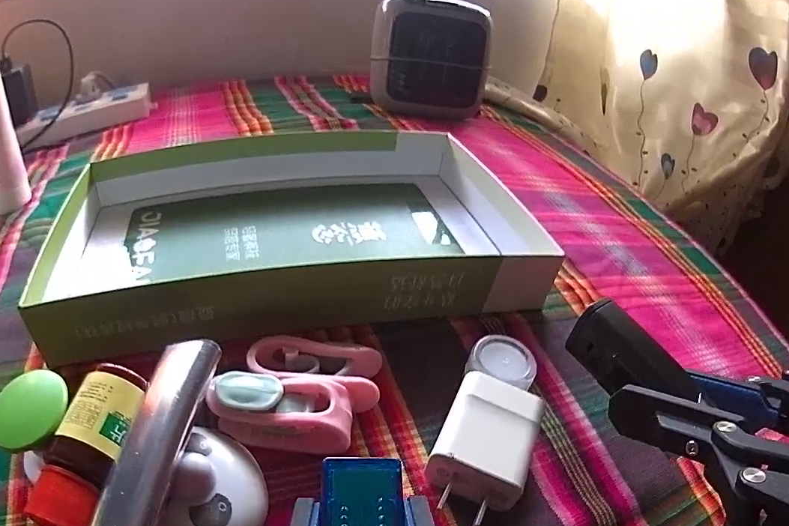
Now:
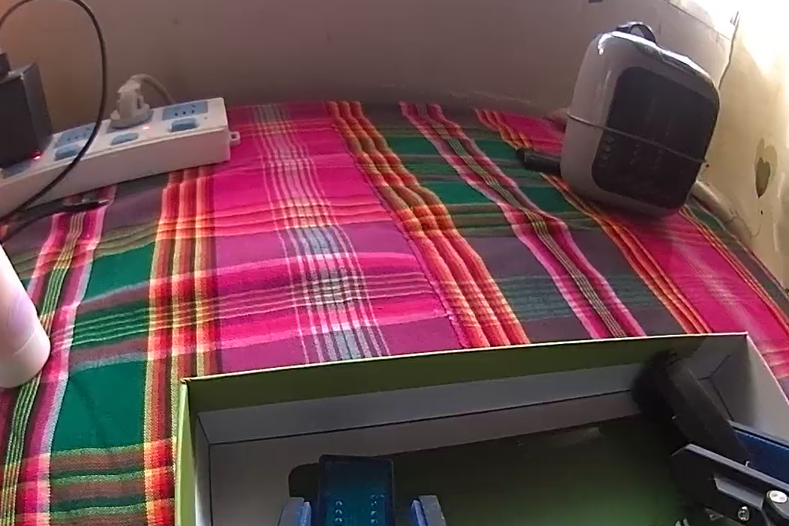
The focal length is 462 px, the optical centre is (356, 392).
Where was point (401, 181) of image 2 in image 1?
[249, 114]
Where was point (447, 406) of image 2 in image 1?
[212, 176]
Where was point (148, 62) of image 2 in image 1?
[103, 64]
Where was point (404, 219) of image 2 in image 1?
[240, 129]
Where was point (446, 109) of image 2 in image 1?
[311, 77]
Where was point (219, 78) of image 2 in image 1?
[153, 73]
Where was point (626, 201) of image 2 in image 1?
[422, 108]
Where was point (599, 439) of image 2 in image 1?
[314, 194]
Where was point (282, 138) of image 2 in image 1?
[185, 102]
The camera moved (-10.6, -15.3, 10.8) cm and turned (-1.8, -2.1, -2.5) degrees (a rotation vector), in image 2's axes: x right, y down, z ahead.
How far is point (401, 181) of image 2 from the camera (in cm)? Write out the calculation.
In image 1: (249, 114)
Lens distortion: too large to triangulate
Estimated depth ≈ 26.9 cm
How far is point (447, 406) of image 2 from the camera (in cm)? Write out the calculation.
In image 1: (212, 176)
Lens distortion: too large to triangulate
Estimated depth ≈ 15.0 cm
